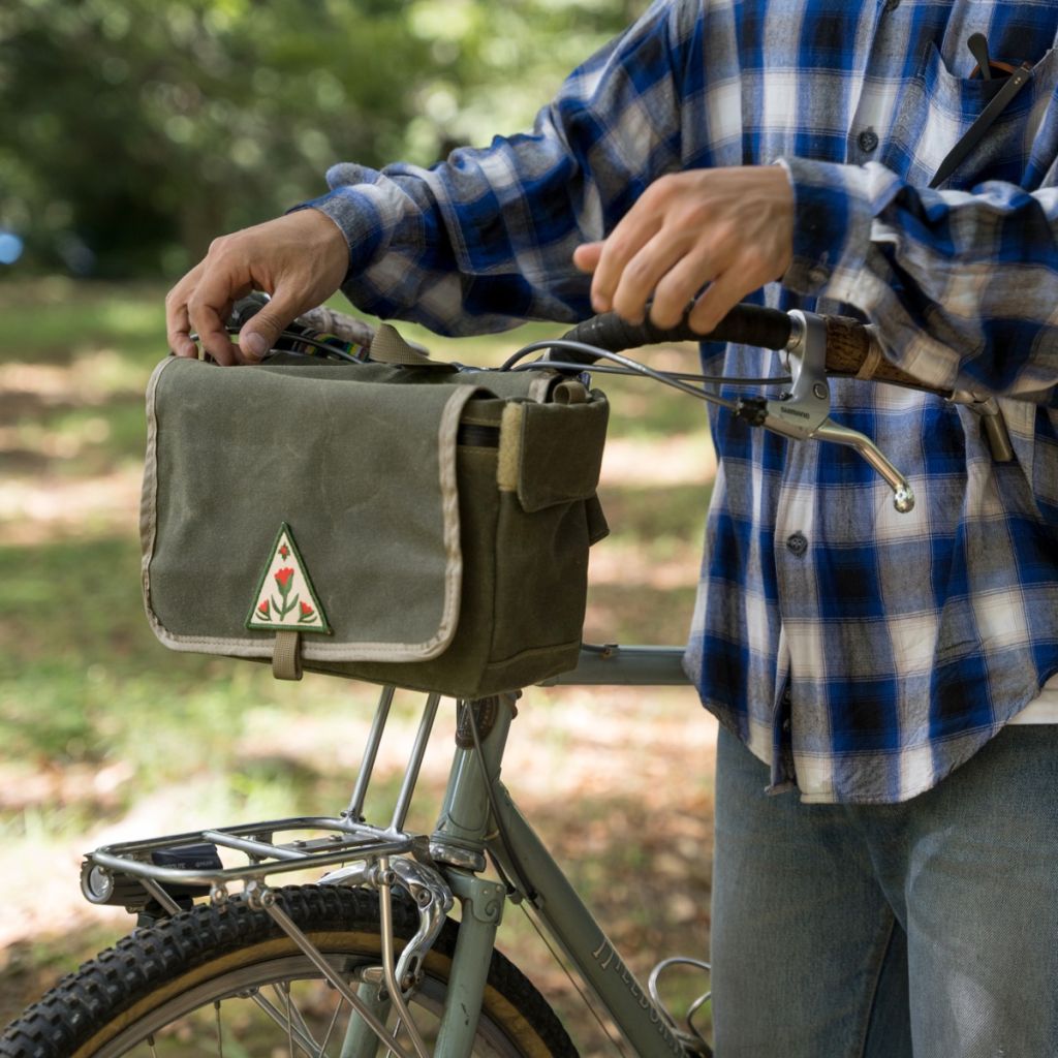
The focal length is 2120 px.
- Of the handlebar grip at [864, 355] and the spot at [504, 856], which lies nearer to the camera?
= handlebar grip at [864, 355]
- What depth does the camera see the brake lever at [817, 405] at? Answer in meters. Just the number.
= 1.25
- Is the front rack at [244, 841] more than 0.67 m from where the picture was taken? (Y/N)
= Y
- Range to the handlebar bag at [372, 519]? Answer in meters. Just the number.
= 1.23
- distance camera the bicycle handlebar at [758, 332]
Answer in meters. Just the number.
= 1.23
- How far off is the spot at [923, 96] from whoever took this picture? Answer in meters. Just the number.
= 1.39
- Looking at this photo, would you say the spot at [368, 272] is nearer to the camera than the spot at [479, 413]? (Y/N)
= N
